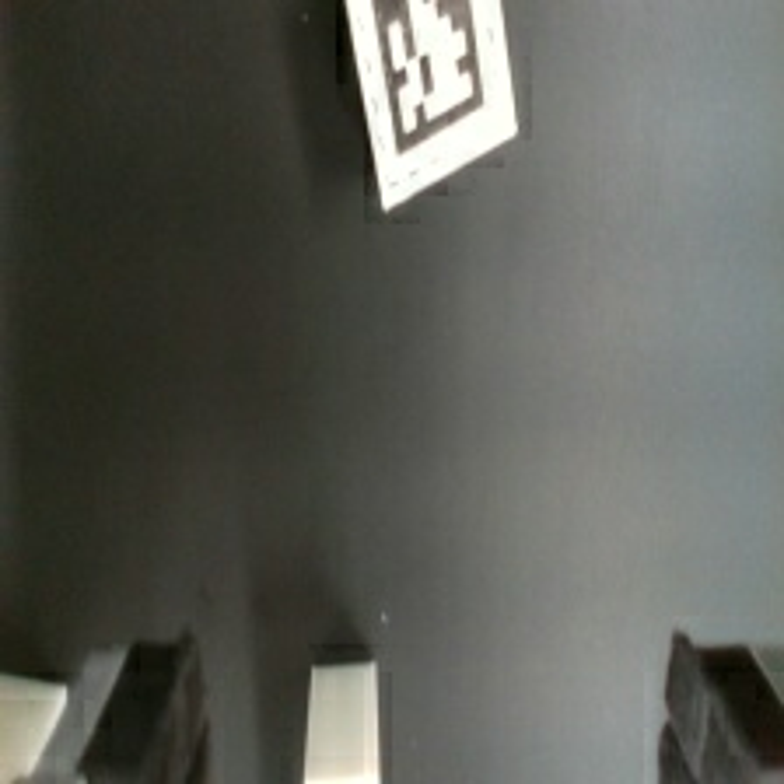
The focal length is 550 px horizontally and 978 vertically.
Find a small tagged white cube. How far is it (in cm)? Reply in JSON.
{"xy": [341, 747], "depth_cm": 15.8}
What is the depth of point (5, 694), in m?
0.167
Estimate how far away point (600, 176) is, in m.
0.156
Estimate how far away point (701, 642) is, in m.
0.188
